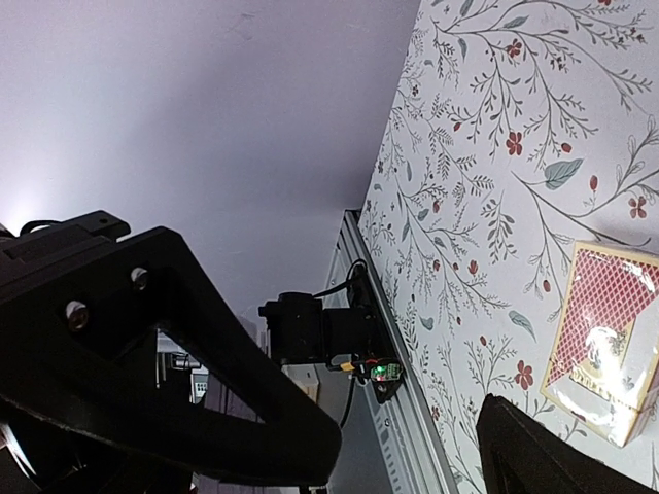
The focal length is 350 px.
* **closer: the deck at pixel column 608, row 339 or point column 605, row 207:** the deck at pixel column 608, row 339
* **point column 486, row 71 distance from lens:** 0.247 metres
* **nearer item, point column 151, row 215 vs point column 104, row 73:** point column 104, row 73
* **sensor-to-point column 335, row 397 distance:** 0.619 metres
* **point column 520, row 303 or point column 285, row 12 farther away:** point column 285, row 12
* **distance from point column 486, row 71 to the deck at pixel column 608, row 339:** 0.223 metres
* **point column 151, row 215 distance from point column 520, row 303:** 0.556 metres
